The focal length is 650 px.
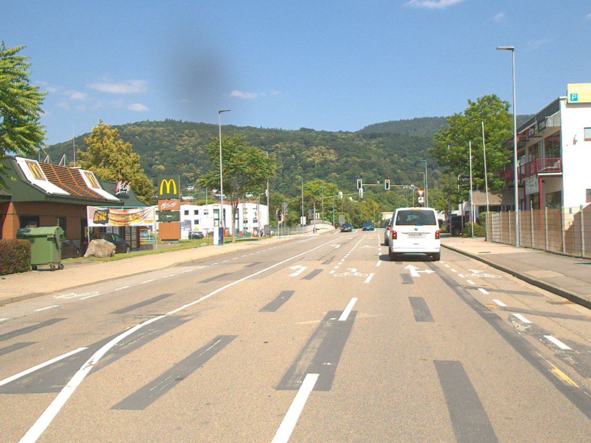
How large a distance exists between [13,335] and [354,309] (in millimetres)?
5311

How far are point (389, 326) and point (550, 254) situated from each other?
1507 centimetres

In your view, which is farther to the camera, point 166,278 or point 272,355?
point 166,278

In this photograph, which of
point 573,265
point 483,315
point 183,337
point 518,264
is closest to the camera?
point 183,337

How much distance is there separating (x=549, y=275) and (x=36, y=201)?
1173 inches

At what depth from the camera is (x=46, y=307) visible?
13.3 m

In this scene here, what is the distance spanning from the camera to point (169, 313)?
38.2ft

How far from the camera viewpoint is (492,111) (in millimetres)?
52771

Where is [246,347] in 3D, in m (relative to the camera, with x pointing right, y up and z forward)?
(-0.60, -1.47, 8.01)

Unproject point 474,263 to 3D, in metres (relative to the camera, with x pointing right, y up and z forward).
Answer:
(5.95, -1.34, 21.46)

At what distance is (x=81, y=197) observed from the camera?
38.6 m

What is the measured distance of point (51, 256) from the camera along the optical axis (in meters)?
22.3

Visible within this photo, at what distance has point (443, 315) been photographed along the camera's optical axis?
34.0 ft

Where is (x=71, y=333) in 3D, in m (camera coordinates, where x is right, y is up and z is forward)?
(-3.28, -1.56, 9.71)

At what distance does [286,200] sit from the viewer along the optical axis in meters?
66.3

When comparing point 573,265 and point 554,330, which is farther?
point 573,265

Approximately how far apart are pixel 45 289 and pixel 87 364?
426 inches

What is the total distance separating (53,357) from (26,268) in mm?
14800

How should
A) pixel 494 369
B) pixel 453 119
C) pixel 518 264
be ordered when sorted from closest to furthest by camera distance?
pixel 494 369, pixel 518 264, pixel 453 119

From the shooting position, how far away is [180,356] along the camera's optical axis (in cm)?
755

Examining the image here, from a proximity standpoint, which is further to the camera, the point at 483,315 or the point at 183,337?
the point at 483,315

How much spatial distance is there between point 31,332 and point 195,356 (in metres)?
4.12

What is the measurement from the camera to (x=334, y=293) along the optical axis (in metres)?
13.5
